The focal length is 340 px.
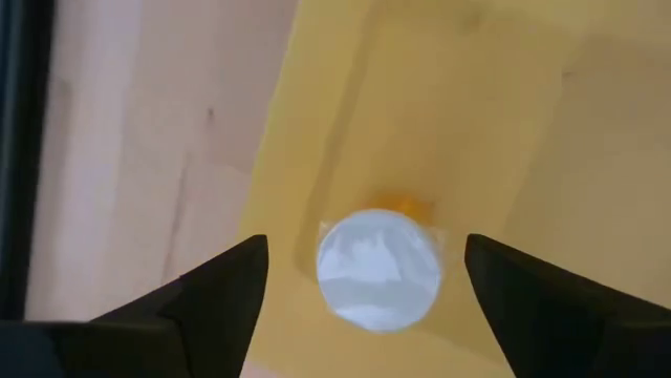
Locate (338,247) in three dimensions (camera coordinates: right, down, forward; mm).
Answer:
(0, 19, 120)

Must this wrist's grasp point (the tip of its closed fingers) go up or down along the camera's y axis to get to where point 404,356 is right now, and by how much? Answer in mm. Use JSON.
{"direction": "down", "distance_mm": 75}

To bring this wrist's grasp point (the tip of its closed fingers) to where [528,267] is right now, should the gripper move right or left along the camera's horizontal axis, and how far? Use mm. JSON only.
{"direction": "right", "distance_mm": 35}

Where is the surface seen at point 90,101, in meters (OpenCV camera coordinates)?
(-0.164, -0.060, 0.223)

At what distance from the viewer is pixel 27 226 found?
0.818 feet

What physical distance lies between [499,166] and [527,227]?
0.111 feet

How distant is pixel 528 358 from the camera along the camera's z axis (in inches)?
3.06

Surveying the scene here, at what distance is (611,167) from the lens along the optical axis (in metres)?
0.157

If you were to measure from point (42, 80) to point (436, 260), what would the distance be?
10.93 inches

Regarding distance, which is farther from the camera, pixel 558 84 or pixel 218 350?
pixel 558 84

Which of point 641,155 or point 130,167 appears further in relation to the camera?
point 130,167

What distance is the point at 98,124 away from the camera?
0.224 metres

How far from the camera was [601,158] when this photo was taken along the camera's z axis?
0.518 ft

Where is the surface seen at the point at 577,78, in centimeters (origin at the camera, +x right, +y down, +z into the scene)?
(11.1, -5.3, 15.6)

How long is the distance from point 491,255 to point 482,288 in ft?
0.038

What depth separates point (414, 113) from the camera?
176 millimetres

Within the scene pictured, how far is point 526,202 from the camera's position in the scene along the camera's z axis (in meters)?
0.168

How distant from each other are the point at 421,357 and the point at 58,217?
0.875 feet

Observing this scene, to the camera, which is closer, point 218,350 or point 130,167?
point 218,350

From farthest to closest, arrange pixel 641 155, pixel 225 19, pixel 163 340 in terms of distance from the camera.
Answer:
pixel 225 19
pixel 641 155
pixel 163 340

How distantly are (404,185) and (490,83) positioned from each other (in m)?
0.065

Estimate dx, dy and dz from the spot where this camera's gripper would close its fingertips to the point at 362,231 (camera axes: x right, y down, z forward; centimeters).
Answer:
(-0.2, -0.5, 0.8)

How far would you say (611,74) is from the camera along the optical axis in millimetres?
153

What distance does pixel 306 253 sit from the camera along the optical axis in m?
0.200

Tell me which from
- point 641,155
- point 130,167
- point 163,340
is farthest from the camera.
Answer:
point 130,167

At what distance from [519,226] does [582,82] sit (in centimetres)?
7.3

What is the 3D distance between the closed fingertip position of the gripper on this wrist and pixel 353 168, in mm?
84
